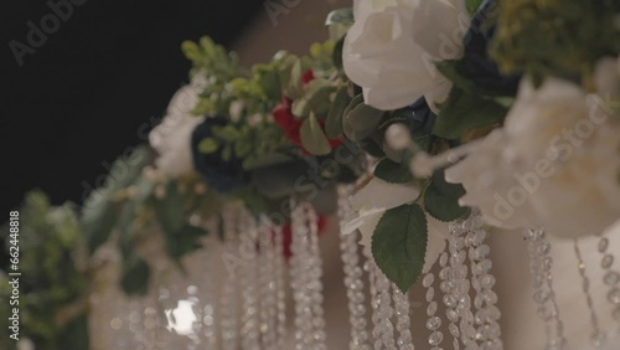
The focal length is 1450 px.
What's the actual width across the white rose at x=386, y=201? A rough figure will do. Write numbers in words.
Three inches.
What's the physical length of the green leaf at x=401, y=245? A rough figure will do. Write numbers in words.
Two inches.
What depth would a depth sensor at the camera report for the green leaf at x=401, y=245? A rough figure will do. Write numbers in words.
Thirty-seven inches.
